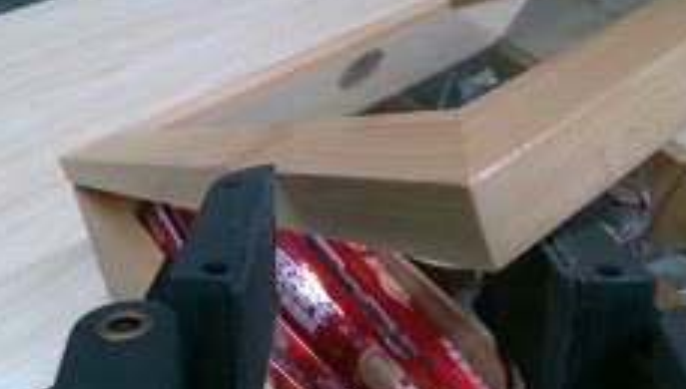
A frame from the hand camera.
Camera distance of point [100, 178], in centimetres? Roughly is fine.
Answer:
23
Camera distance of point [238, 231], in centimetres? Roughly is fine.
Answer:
9
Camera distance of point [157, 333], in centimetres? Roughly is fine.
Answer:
7
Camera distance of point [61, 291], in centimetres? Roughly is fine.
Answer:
31
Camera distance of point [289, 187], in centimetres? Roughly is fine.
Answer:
11
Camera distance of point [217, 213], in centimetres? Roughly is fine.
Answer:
9
